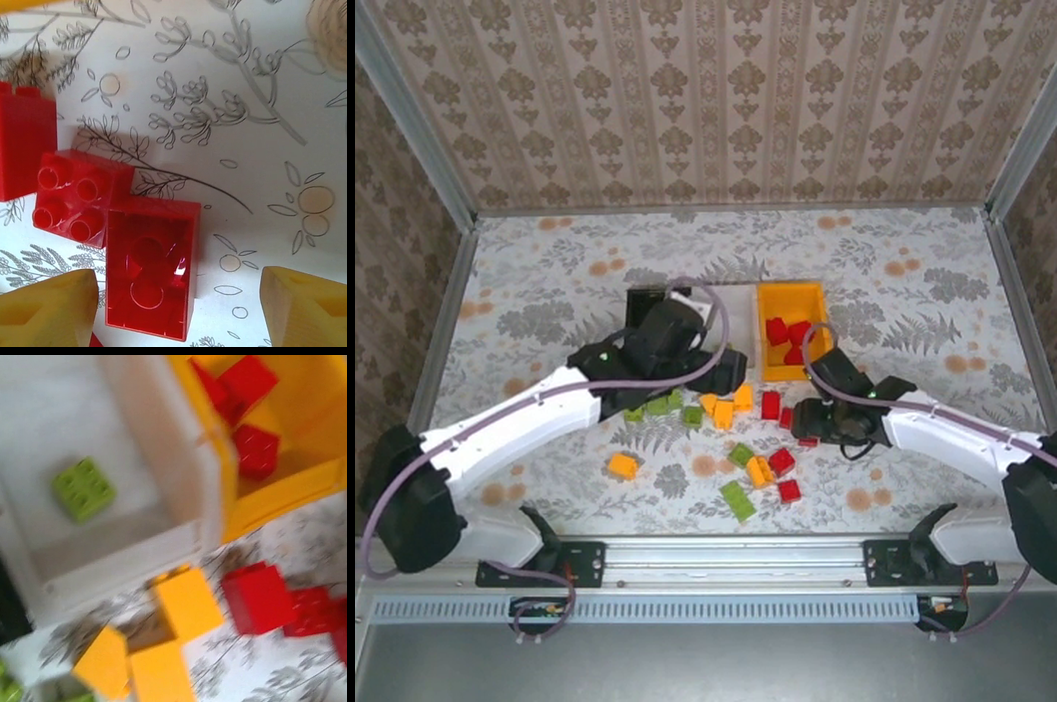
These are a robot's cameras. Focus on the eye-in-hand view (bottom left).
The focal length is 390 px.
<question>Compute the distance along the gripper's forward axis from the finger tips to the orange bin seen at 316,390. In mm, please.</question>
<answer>217mm or so.</answer>
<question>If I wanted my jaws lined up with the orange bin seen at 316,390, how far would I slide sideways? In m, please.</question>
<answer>Maybe 0.108m to the right.</answer>
